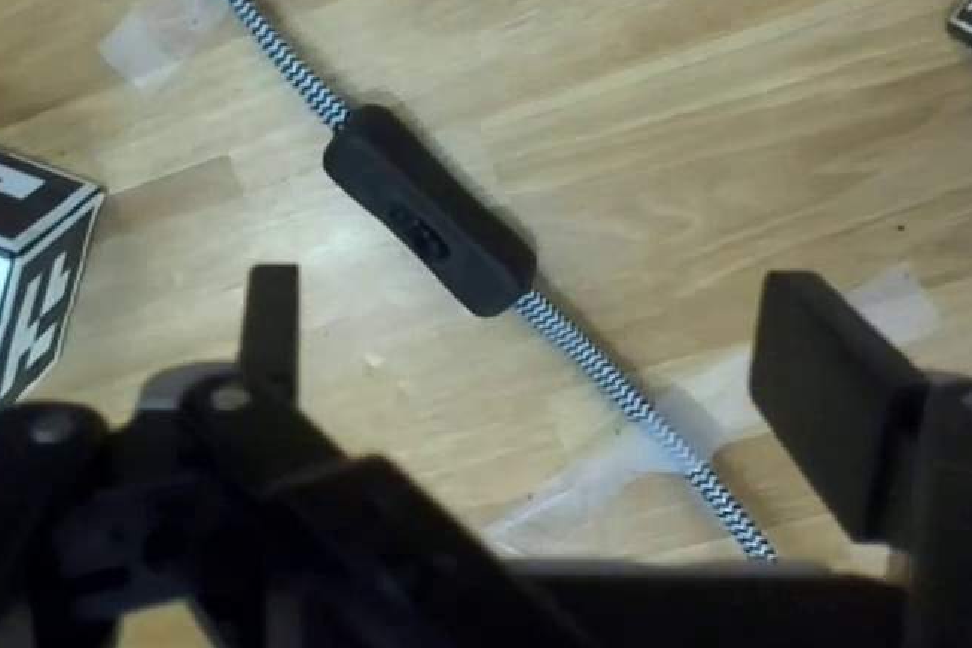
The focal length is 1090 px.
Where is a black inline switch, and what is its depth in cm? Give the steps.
Pixel: (480, 256)
Endpoints: (342, 126), (519, 297)
Span in the image = sqrt((519 - 342)^2 + (297 - 126)^2) = 246 px
Physical span ≈ 5.8 cm
Depth = focal length * physical span / span in the image = 1090 * 5.8 / 246 = 25.7 cm
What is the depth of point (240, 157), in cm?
27.6
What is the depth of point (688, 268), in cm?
26.9
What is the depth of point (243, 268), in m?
0.284
